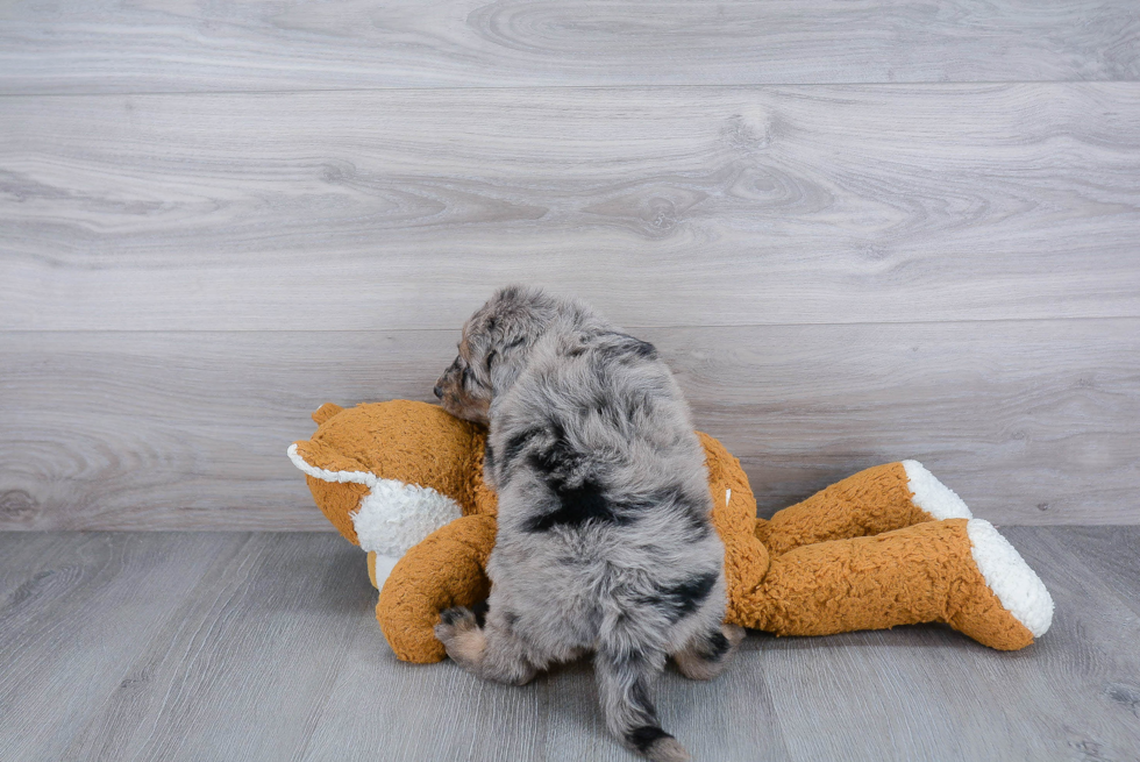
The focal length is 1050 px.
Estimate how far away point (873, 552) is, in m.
0.781
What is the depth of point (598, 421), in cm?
70.5
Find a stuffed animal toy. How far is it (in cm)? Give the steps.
Position in the image: (766, 563)
Edges: (312, 488), (1039, 581)
Size in pixels = sqrt((1039 - 312)^2 + (581 - 488)^2) = 733 px
True size: about 55.0 cm
Distance from the camera = focal length * true size / size in pixels = 1050 * 55.0 / 733 = 78.8 cm
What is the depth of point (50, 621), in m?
0.844
